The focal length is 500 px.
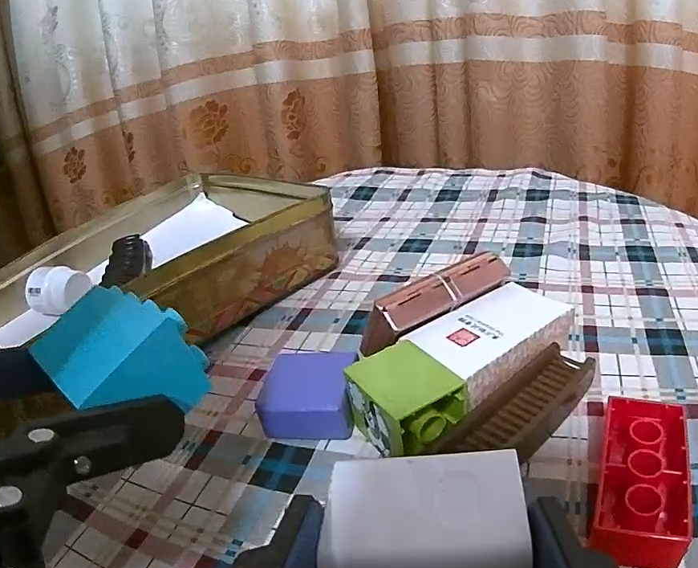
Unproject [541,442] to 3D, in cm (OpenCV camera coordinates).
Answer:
(7.3, 5.9, 17.0)

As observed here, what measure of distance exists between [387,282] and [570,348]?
12.7 centimetres

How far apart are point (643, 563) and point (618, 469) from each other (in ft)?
0.107

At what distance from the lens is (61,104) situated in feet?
2.954

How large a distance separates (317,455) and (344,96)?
0.622m

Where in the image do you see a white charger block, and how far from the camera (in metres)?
(425,525), 0.103 metres

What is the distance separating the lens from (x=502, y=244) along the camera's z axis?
0.344 meters

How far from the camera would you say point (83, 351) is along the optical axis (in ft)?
0.457

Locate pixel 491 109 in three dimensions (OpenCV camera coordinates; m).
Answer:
(0.177, -0.236, 0.604)

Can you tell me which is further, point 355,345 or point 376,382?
point 355,345

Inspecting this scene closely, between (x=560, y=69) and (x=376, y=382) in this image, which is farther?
(x=560, y=69)

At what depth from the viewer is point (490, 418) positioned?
0.176m

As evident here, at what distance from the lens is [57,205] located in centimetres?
100.8

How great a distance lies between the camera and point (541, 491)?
0.504 feet

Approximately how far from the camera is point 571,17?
1.617ft

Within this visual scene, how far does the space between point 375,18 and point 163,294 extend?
1.837ft

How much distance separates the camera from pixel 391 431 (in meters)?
0.168

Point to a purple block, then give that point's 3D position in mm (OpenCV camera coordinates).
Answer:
(309,397), at (-17, 45, 196)

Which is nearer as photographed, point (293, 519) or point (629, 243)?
point (293, 519)
